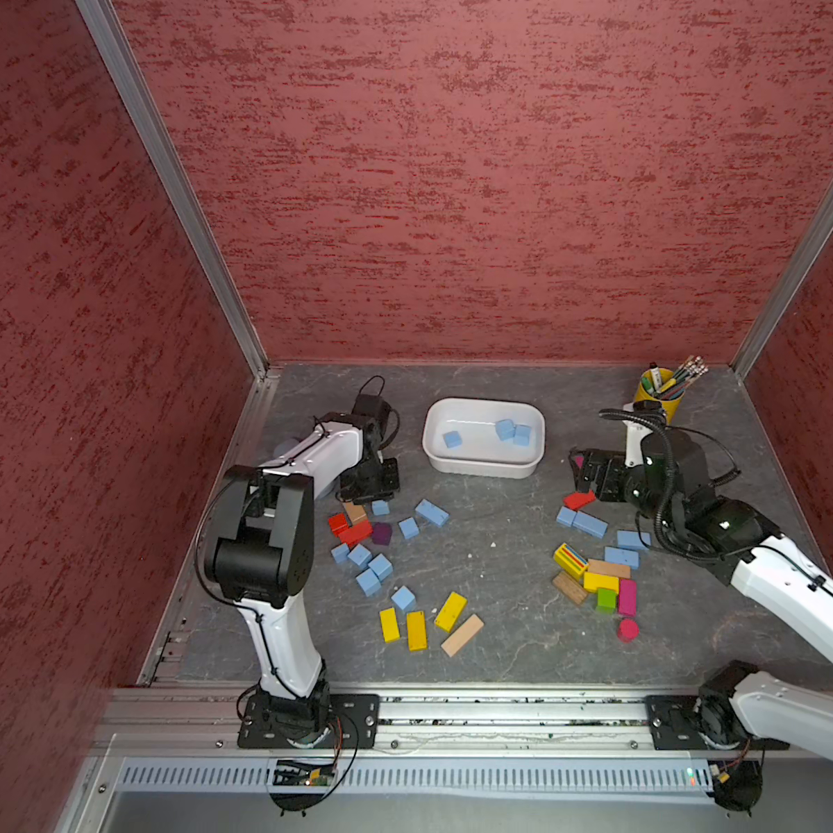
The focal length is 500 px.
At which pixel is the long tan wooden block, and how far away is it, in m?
(455, 641), 0.821 m
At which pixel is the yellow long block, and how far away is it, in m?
(450, 613), 0.850 m
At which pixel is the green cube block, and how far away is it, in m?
(606, 602), 0.846 m
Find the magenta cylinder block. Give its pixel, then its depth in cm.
(627, 630), 82.8 cm
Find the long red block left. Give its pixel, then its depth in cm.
(337, 524), 93.4 cm
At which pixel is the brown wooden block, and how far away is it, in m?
(563, 580), 0.886 m
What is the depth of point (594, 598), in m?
0.86
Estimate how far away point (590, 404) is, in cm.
116.4
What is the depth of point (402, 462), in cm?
106.0
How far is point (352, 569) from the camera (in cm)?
90.5
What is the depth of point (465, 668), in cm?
80.9
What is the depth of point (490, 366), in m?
1.24
